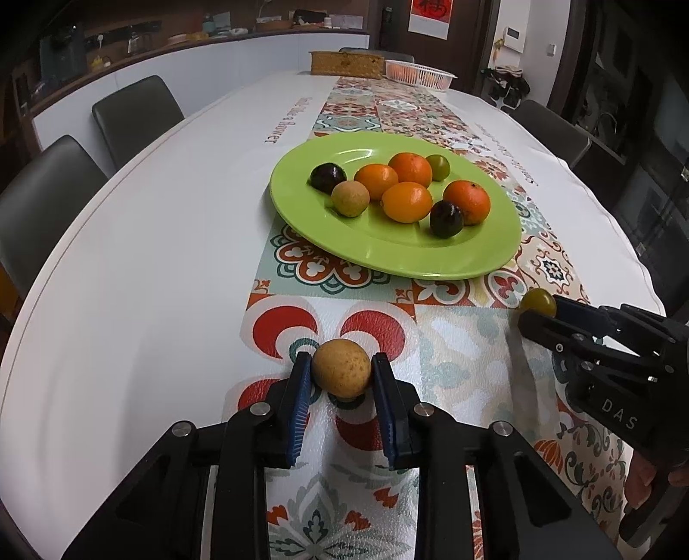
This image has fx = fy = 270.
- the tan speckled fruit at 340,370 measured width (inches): 1.1
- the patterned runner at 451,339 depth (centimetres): 14.3
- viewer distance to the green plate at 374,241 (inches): 6.5
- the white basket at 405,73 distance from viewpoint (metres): 0.648
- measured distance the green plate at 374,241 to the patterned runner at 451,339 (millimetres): 76
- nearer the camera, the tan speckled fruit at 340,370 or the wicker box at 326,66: tan speckled fruit
